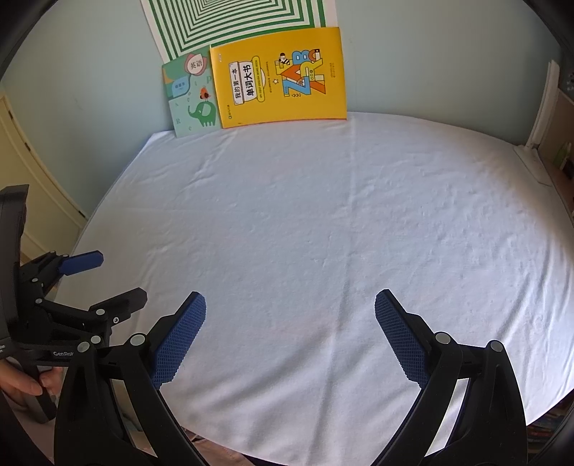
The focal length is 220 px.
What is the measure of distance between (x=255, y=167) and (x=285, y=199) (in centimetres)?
10.5

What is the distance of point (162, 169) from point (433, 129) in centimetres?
65.0

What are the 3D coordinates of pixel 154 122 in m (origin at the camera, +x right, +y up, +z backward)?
(-0.452, 0.374, -0.565)

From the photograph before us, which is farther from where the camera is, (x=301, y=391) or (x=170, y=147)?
(x=170, y=147)

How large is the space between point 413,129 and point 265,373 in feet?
1.685

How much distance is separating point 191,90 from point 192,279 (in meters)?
0.494

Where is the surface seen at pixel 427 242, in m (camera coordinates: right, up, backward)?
(0.173, -0.011, -0.240)

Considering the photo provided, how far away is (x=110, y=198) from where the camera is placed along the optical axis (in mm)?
443

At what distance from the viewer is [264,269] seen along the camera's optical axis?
26.1 cm

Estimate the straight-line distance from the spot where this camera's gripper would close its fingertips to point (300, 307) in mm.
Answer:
105

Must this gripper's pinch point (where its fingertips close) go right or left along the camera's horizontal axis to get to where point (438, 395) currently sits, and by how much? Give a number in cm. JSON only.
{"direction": "right", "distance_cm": 4.2}

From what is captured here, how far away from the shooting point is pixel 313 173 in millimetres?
344

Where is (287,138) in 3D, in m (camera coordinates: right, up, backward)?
(-0.006, 0.196, -0.421)

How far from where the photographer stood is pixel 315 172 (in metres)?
0.346

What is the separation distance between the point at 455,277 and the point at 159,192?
0.527 meters

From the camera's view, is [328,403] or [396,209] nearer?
[328,403]

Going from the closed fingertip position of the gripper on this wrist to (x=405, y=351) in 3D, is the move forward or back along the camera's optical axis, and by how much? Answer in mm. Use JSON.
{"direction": "back", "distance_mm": 56}

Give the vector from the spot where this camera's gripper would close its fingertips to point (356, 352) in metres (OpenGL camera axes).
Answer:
(0.063, -0.079, -0.056)

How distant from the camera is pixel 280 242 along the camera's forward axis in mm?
279

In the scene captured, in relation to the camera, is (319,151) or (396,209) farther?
(319,151)

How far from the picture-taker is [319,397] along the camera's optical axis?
0.165 m

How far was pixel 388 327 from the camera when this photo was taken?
0.297ft

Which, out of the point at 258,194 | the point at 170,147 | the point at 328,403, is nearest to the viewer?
the point at 328,403

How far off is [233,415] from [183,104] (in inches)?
26.35

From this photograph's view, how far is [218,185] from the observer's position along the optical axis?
1.215 ft

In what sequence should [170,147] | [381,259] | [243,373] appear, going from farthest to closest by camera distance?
[170,147], [381,259], [243,373]

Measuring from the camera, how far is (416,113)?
1.365ft
